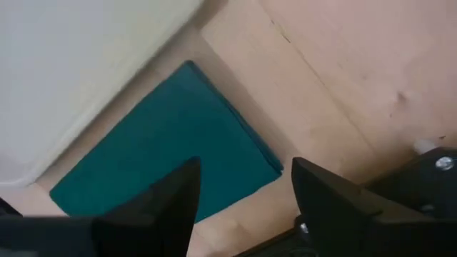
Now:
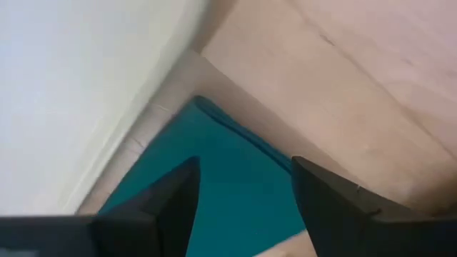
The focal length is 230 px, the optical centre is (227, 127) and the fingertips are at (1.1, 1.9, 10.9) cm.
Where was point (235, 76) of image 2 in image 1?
[221, 53]
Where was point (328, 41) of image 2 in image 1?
[286, 39]
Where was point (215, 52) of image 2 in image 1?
[209, 32]
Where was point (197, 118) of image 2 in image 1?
[190, 82]
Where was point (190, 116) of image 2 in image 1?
[184, 77]
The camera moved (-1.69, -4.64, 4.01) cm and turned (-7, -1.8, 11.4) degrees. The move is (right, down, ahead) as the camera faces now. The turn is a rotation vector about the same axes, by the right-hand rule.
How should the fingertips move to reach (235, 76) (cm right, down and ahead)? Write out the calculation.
Match in image 1: (221, 53)
Lens distortion: small
With the camera's turn undone = (221, 53) rotated by (7, 1.8, -11.4) degrees = (210, 23)
Parallax in y = 23 − 76 = -53 px
Pixels from centre = 23 − 127 = -104 px
Depth = (focal length × move down − pixels from centre × move ahead) / parallax = (230 × (-4.64) − (-104) × 4.01) / (-53) = (-1067.2 − (-417.04)) / (-53) = -650.16 / (-53) = 12.3 cm
Right of the camera = (x − centre x) × depth / focal length = (235 − 227) × 12.3 / 230 = 0.4 cm
Down from the camera = (y − centre y) × depth / focal length = (76 − 127) × 12.3 / 230 = -2.7 cm
From the fingertips = (right, down, depth) − fingertips = (0.4, -2.7, 12.3) − (1.1, 1.9, 10.9) = (-0.7, -4.6, 1.4) cm
Between the fingers? no
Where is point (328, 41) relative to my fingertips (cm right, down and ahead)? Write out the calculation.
Match in image 1: (286, 39)
Lens distortion: small
With the camera's turn undone = (286, 39) rotated by (7, 1.8, -11.4) degrees = (275, -7)
Parallax in x = 275 − 328 = -53 px
Pixels from centre = 275 − 227 = 48 px
Depth = (focal length × move right − pixels from centre × move ahead) / parallax = (230 × (-1.69) − 48 × 4.01) / (-53) = (-388.7 − 192.48) / (-53) = -581.18 / (-53) = 11.0 cm
Right of the camera = (x − centre x) × depth / focal length = (328 − 227) × 11.0 / 230 = 4.8 cm
Down from the camera = (y − centre y) × depth / focal length = (41 − 127) × 11.0 / 230 = -4.1 cm
From the fingertips = (right, down, depth) − fingertips = (4.8, -4.1, 11.0) − (1.1, 1.9, 10.9) = (3.7, -6.0, 0.1) cm
Between the fingers? no
